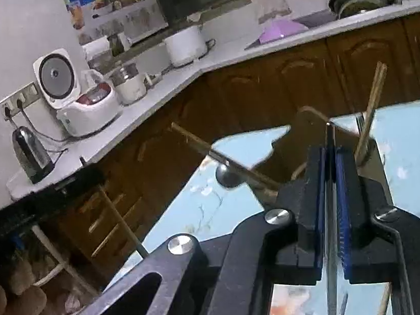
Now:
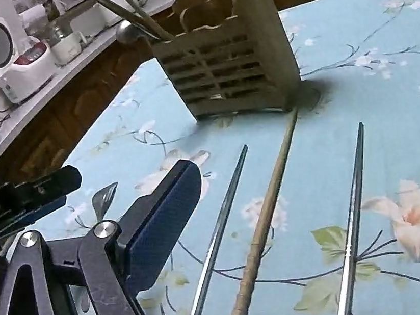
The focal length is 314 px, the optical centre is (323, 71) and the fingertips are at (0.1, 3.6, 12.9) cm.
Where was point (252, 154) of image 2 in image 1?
[352, 304]
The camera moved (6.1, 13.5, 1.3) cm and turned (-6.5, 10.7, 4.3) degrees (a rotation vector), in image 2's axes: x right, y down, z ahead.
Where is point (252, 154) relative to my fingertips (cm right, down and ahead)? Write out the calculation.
Same point in image 1: (352, 304)
Lens distortion: too large to triangulate
Estimated depth ≈ 27.9 cm
Right of the camera ≈ -6.6 cm
Down from the camera ≈ 7.7 cm
Offset = (right, down, depth) − fingertips = (-6.6, 7.7, 27.9) − (0.1, 3.6, 12.9) = (-6.7, 4.1, 15.0) cm
Would closing now pinch that exact spot? no
